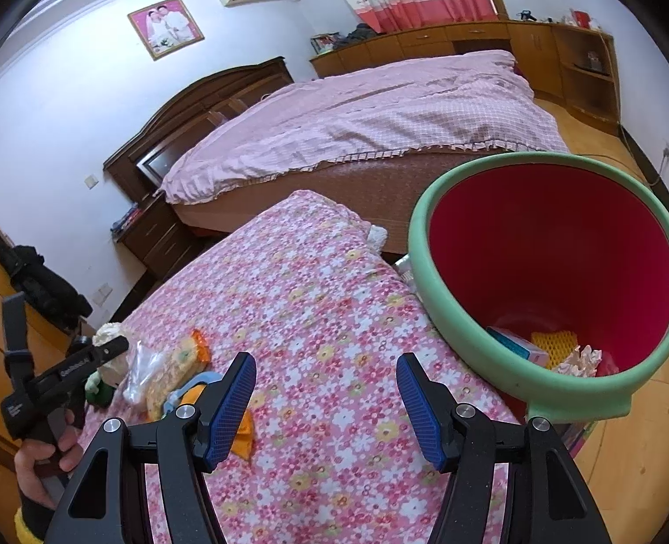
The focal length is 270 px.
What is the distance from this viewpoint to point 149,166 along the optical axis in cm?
151.9

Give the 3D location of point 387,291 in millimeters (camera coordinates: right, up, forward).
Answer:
(38, -14, 192)

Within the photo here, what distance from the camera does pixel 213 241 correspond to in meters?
1.652

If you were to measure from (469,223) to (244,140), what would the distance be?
1435mm

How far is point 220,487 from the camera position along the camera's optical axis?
0.132 meters

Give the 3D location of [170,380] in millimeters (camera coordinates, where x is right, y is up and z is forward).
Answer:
(-143, -93, 193)

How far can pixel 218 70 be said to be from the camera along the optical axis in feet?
5.944

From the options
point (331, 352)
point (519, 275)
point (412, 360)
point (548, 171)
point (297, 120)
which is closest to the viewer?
point (412, 360)

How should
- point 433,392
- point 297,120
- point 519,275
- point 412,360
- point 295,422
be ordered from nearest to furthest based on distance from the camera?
point 433,392 < point 412,360 < point 295,422 < point 519,275 < point 297,120

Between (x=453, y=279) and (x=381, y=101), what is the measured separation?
84.3 centimetres

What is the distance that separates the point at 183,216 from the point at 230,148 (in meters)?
0.536

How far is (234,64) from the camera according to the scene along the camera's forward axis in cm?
191.3

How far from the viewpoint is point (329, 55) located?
2.442 m

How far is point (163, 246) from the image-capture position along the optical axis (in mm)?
1520

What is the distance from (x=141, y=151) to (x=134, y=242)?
0.738 metres

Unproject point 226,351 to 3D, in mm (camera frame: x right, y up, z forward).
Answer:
(-94, -69, 217)

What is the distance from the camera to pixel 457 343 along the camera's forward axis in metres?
0.137

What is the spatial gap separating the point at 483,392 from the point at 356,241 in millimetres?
168

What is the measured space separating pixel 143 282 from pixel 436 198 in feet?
7.087

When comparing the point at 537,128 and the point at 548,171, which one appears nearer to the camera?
the point at 548,171

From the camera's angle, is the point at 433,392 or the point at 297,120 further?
the point at 297,120

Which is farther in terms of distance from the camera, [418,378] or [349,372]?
[349,372]

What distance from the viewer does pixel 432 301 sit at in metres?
0.153
